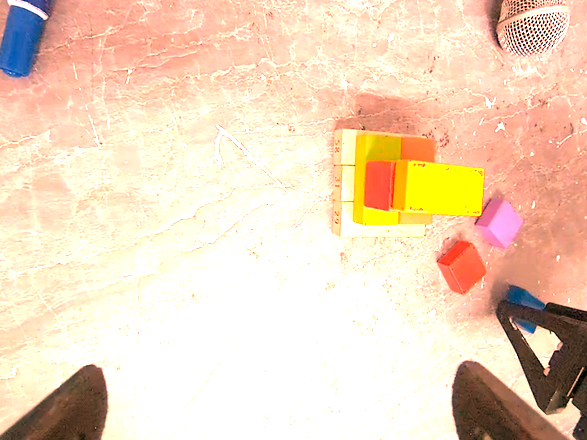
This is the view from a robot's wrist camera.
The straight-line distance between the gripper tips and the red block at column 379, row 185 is 160 mm.
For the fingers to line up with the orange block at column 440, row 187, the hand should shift 99 mm to the right.
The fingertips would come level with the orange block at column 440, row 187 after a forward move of 130 mm.
